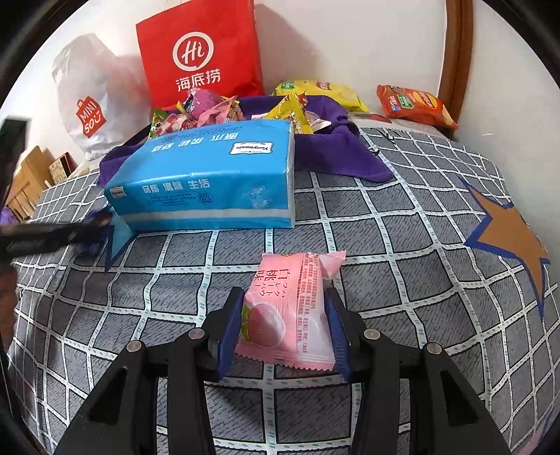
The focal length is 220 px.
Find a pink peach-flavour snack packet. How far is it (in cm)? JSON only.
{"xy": [298, 315], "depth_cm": 9.7}
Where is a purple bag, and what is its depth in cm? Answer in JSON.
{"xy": [350, 154], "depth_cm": 18.9}
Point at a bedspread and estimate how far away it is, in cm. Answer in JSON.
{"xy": [385, 228], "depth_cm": 15.3}
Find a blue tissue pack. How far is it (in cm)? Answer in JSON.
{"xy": [207, 175], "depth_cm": 12.1}
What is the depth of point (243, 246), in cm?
15.1
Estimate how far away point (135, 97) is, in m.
0.305
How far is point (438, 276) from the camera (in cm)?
12.1
